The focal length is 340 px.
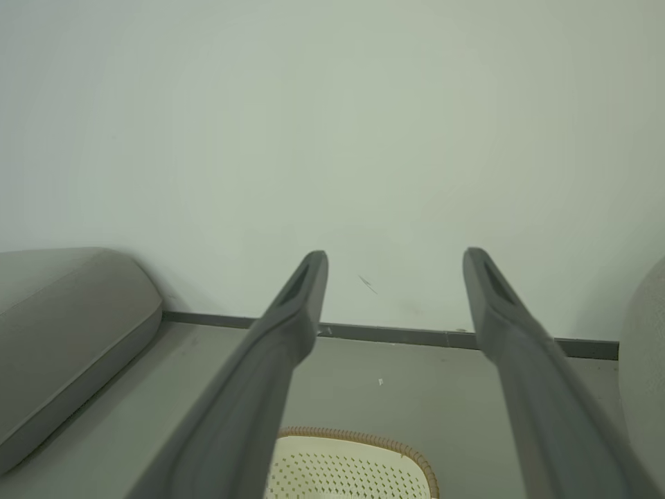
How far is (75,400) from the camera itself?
85.1 centimetres

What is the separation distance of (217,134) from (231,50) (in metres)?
0.17

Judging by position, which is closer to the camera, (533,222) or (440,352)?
(533,222)

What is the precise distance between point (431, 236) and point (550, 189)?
207 millimetres

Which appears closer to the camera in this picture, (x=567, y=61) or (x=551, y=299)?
(x=567, y=61)

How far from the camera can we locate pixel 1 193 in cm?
116.3

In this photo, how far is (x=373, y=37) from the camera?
1.525ft

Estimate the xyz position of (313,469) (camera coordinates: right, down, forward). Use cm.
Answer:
(-2.9, 34.3, 53.6)

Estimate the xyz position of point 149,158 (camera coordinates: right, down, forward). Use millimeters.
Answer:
(-405, -205, 811)

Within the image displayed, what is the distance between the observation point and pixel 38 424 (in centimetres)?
76.8

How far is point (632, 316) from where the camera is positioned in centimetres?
36.3

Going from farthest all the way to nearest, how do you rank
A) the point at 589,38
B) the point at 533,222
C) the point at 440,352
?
1. the point at 440,352
2. the point at 533,222
3. the point at 589,38

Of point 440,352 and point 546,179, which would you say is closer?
point 546,179

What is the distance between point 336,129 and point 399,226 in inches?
7.95

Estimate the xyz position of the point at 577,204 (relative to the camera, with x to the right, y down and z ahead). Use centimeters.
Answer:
(35.3, -6.6, 44.8)

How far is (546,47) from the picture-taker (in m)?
0.37

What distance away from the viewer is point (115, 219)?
1021 mm

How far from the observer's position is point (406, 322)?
74.9 centimetres

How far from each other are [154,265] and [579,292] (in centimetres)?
108.5

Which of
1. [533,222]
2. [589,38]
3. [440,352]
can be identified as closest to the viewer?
[589,38]

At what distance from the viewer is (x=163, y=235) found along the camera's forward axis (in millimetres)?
967

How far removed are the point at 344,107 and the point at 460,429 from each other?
0.58 meters

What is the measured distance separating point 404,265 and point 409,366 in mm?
231
